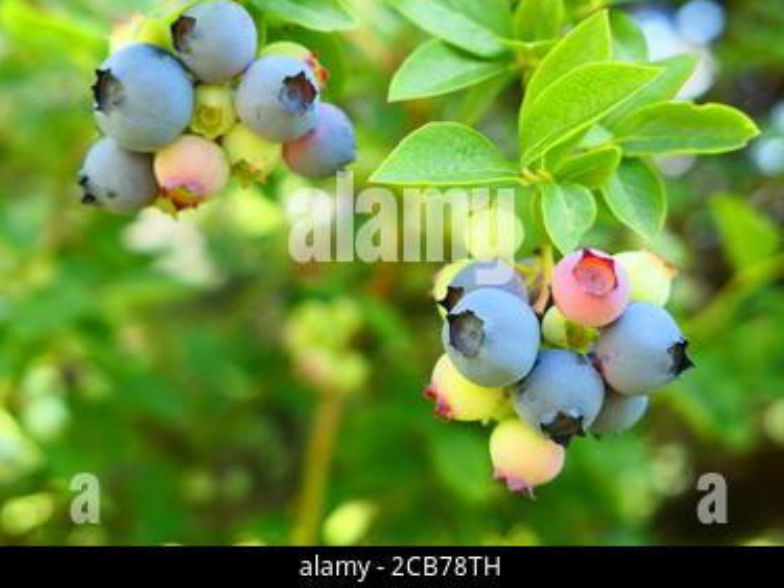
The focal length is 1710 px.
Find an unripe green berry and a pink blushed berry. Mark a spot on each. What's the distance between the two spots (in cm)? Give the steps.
Unripe green berry: at (465, 396), depth ≈ 24.3 cm
Pink blushed berry: at (590, 287), depth ≈ 23.2 cm
Offset across the image ≈ 2.3 cm
Depth offset = 24.3 - 23.2 = 1.1 cm
Distance = sqrt(offset across the image^2 + depth offset^2) = sqrt(2.3^2 + 1.1^2) = 2.5 cm
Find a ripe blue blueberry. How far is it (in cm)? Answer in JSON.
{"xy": [143, 97], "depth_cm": 24.8}
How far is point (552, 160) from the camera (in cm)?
25.1
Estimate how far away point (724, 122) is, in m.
0.26
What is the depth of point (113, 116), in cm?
25.0
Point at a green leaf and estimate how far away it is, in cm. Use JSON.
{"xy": [446, 160], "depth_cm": 24.3}
